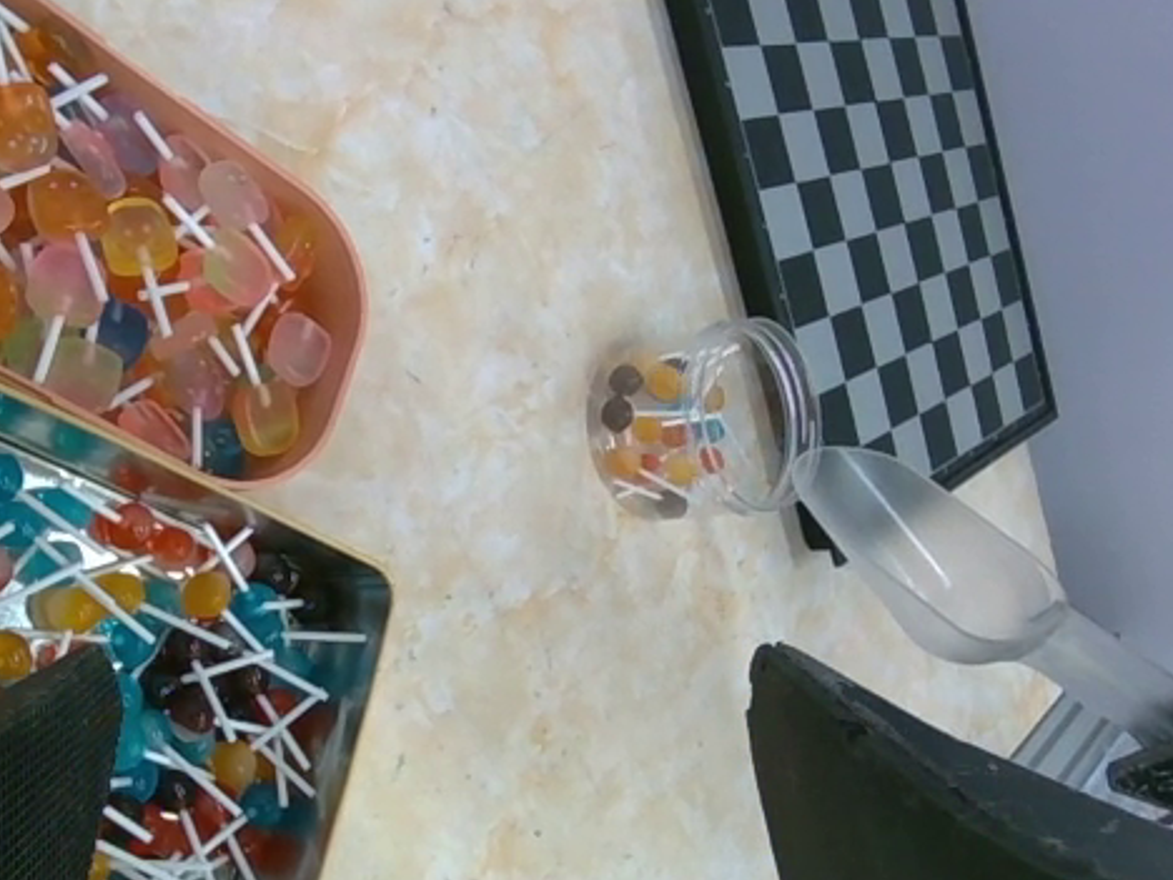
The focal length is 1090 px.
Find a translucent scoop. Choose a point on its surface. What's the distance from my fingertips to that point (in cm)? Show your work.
Where the fingertips would meet: at (434, 675), depth: about 14.9 cm
Translucent scoop: at (958, 577), depth: about 44.2 cm
Ahead = object depth - fingertip depth = 44.2 - 14.9 = 29.3 cm
Right of the fingertips: about 21.5 cm
Down from the fingertips: about -0.1 cm
Straight-line distance = sqrt(ahead^2 + right^2 + down^2) = sqrt(29.3^2 + 21.5^2 + (-0.1)^2) = 36.3 cm
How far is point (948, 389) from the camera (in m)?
0.651
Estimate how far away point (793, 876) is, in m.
0.130
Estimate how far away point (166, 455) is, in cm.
32.1
